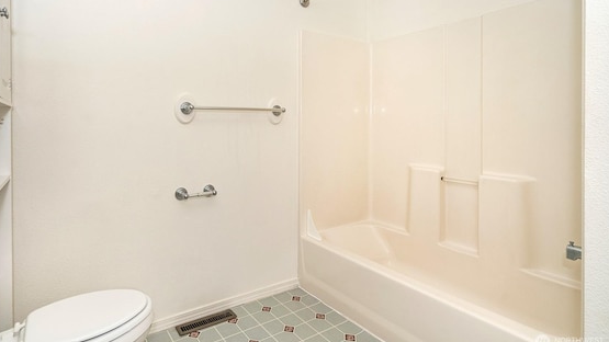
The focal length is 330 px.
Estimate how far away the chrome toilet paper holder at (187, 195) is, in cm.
185.1
